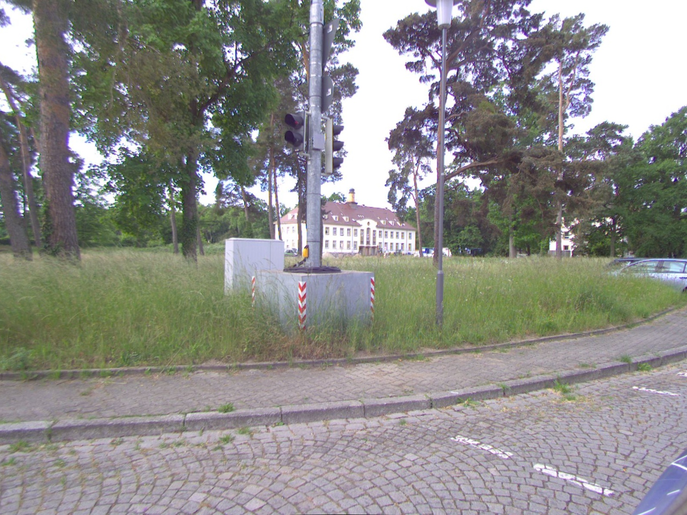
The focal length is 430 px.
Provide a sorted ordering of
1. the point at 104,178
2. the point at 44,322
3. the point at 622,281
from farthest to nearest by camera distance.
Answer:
the point at 104,178, the point at 622,281, the point at 44,322

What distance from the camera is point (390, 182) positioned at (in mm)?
70711

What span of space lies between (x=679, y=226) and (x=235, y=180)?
255 ft

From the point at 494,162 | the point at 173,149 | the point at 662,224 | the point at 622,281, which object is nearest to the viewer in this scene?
the point at 173,149

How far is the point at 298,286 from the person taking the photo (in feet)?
19.3

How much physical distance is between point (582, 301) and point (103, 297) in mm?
8995

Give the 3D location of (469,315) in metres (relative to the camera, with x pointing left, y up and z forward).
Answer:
(-2.15, -0.96, 7.31)

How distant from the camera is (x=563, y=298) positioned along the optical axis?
8545 mm

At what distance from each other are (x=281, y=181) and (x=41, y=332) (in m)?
54.3

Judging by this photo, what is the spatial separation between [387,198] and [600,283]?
206 feet

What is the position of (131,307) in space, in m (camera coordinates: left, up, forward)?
(2.98, -0.68, 5.98)

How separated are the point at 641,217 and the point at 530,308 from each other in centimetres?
7265

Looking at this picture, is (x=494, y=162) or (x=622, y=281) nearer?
(x=622, y=281)

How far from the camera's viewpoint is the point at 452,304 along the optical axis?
7.61 m

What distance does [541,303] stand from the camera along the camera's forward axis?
7501 mm

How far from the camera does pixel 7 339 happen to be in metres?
5.22

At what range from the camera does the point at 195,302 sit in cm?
581

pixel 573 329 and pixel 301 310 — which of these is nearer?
pixel 301 310

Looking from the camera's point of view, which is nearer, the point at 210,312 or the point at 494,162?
the point at 210,312

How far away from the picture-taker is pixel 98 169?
14980mm

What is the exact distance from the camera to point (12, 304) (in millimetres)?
5223

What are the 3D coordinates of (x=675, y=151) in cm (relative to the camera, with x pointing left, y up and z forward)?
(-5694, 1745, 7303)

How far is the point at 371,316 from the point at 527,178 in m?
12.9
